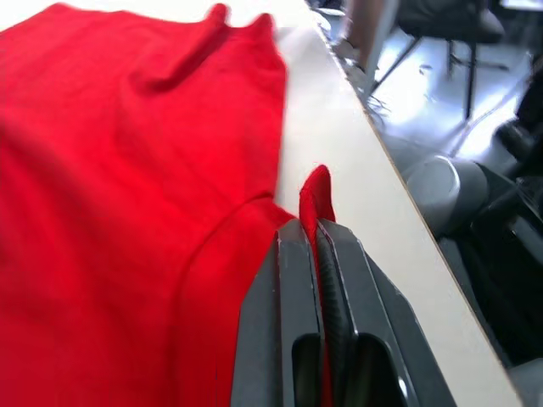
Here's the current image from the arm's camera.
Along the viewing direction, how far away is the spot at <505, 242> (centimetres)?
About 31.1 cm.
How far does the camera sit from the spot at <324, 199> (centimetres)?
About 10.4 cm.
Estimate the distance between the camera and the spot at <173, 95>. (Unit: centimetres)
About 24.0 cm.
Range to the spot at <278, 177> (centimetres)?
About 19.5 cm.
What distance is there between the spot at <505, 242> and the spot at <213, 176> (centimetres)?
About 28.9 cm.
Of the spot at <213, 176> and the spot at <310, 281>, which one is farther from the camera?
The spot at <213, 176>.
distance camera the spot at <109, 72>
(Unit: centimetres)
About 27.2 cm.
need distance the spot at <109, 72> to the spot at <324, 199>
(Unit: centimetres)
About 24.8 cm.
